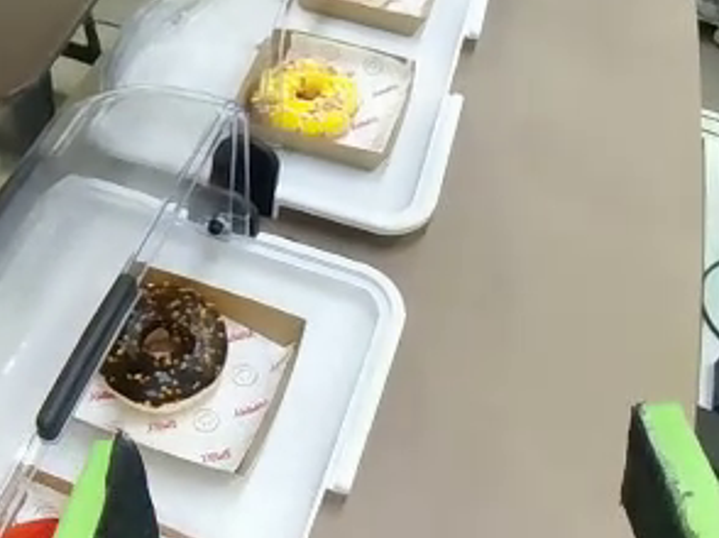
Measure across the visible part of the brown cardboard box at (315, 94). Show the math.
True size: about 14.7 cm
Edges: (247, 76), (403, 118)
Size in the image = sqrt((403 - 247)^2 + (118 - 76)^2) = 162 px
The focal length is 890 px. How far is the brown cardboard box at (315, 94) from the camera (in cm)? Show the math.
Depth = focal length * true size / size in the image = 890 * 14.7 / 162 = 80.8 cm
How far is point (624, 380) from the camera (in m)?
0.65
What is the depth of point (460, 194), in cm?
75.6
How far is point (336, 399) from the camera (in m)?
0.60
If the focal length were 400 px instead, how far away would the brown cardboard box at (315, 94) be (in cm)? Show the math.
Depth = focal length * true size / size in the image = 400 * 14.7 / 162 = 36.3 cm
